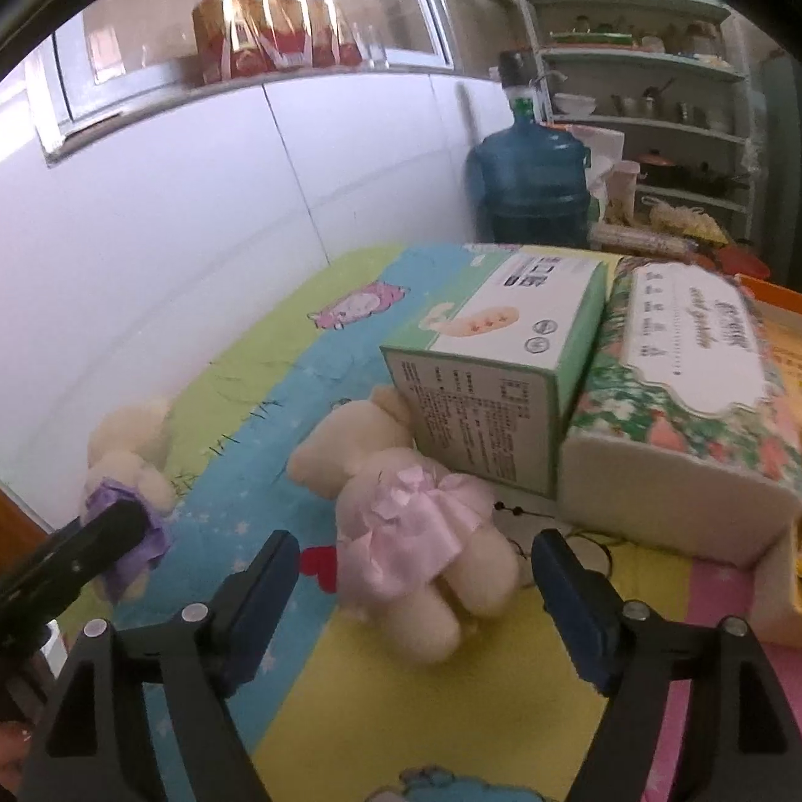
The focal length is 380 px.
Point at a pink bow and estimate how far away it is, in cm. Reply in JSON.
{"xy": [421, 522], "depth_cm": 11.5}
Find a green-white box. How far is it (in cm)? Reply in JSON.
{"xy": [489, 366], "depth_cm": 11.2}
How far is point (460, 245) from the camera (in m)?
0.361
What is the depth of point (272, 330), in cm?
32.9
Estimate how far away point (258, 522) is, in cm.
17.5
